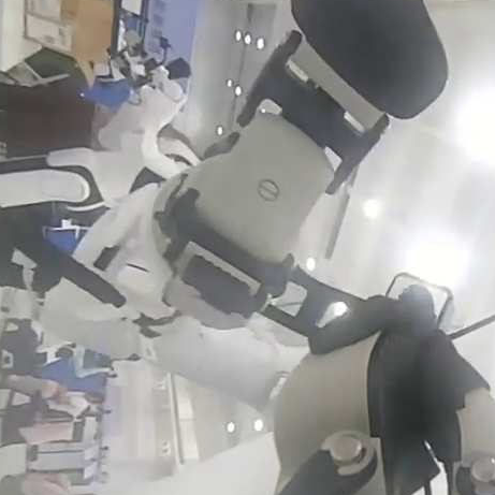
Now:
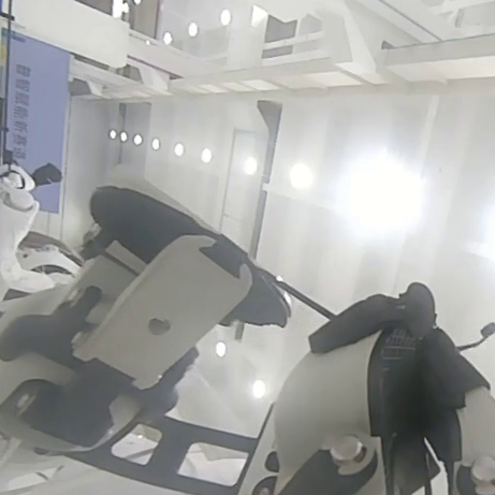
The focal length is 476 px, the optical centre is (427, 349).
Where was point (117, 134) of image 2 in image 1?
[242, 36]
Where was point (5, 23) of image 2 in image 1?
out of view
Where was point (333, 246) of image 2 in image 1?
[431, 175]
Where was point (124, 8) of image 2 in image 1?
out of view
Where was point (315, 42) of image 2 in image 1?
out of view
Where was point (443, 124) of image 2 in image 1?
out of view
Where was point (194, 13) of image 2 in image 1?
out of view
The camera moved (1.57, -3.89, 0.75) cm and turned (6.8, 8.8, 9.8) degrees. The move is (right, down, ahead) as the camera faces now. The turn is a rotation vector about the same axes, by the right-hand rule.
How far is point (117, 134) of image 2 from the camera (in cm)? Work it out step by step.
Same point in image 1: (242, 36)
Lens distortion: small
Corrected for the turn = (242, 36) rotated by (-6.8, -8.8, -9.8) degrees = (120, 132)
Disparity in x = 120 − 117 = 3 px, too small to triangulate
Estimated depth ≈ 610.6 cm
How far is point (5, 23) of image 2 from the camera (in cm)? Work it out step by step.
Same point in image 1: out of view, so can't triangulate
Estimated depth ≈ 438.2 cm
